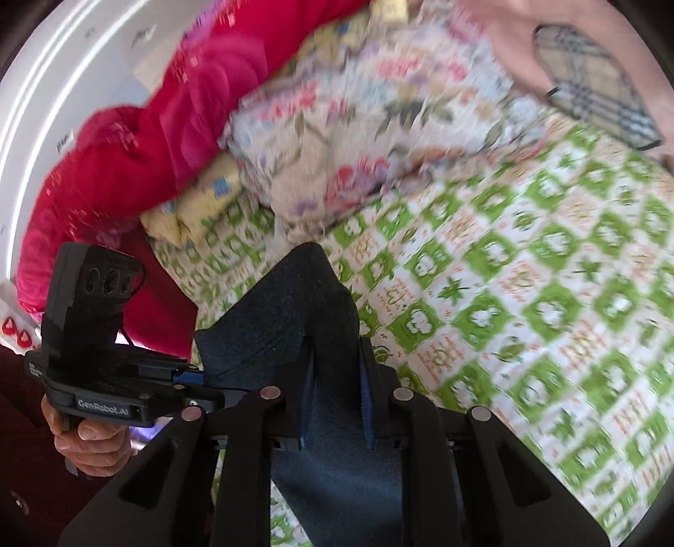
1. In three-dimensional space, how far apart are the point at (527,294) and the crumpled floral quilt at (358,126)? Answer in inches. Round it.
approx. 10 inches
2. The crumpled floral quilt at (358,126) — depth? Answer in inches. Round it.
approx. 11 inches
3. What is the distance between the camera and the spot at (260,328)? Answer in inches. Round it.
approx. 5 inches
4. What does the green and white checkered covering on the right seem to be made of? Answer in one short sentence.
It seems to be made of printed fabric.
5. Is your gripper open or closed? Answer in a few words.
Partly open
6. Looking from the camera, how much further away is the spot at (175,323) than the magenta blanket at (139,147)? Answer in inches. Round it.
approx. 12 inches
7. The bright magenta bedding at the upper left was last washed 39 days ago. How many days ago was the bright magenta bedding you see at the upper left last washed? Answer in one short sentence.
It was last washed 39 days ago.
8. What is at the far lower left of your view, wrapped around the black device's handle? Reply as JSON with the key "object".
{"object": "human hand"}
